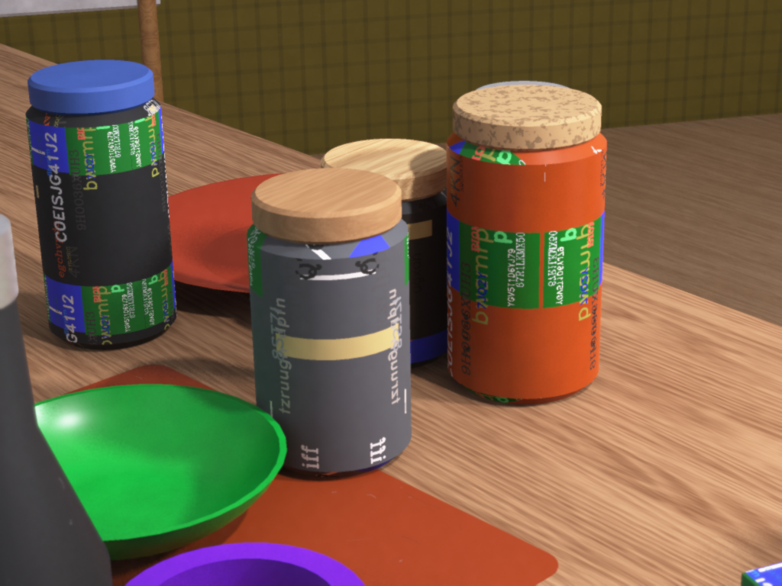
> Find the distance between the spot at <416, 224> and the camera. Reply in plain English.
I'd estimate 798 mm.
> The spot at <533, 388> further away than the spot at <759, 165>?
No.
> How far is the jar at <101, 203> from me, looking through this camera? Reply in plain English.
827 mm or so.
> Which is nearer in depth, the spot at <27, 159> or the spot at <124, 78>? Reply in plain English.
Pretty sure it's the spot at <124, 78>.
> Which is more close to camera, the spot at <273, 494> or the spot at <693, 374>? Reply in plain English.
The spot at <273, 494>, I think.
> Measure how far the jar at <101, 203> and the bowl at <161, 461> are from each other. Reply in plain English.
That's roughly 167 mm.
> How distant is the spot at <416, 224> from the spot at <27, 159>? Reply in plain English.
approx 511 mm
> Taking 1000 mm as the threshold, is the bowl at <161, 461> beyond it from the camera?
No.
